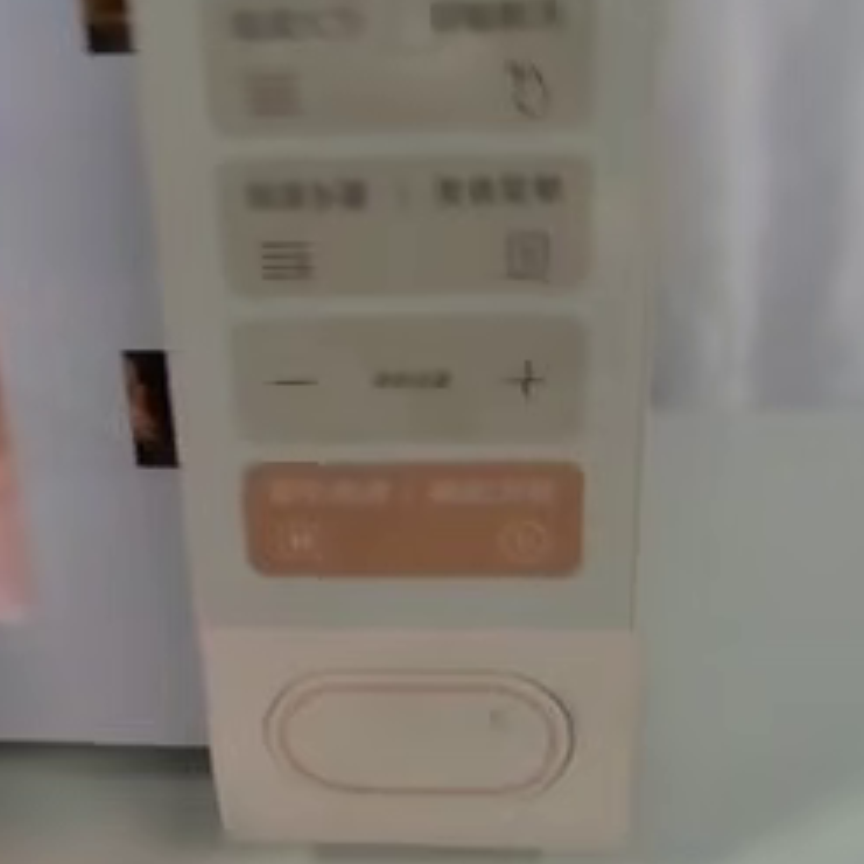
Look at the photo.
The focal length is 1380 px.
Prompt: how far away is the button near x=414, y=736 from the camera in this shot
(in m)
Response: Roughly 0.272m from the viewpoint.

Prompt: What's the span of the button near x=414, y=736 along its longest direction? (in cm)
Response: Estimated 6.0cm.

